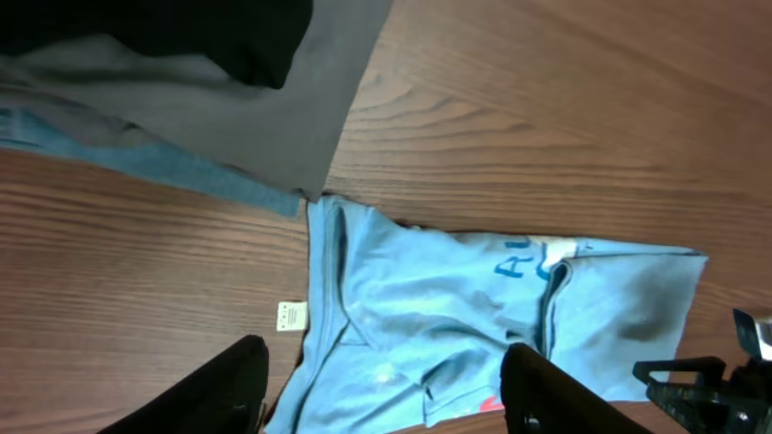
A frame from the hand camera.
Does the black garment at (245, 31) appear on the right-hand side relative to the gripper? (Y/N) -> N.
need to line up on the gray garment at (267, 130), how much each way
Use cm. Use signs: + is right and up. -> -6.5, +2.1
how far do I still have to push forward to be even with the black garment at (245, 31)
Use cm. -> 11.3
find the forward offset of the gray garment at (267, 130) from the fingertips along the approach axis
Use cm. -> 14.0
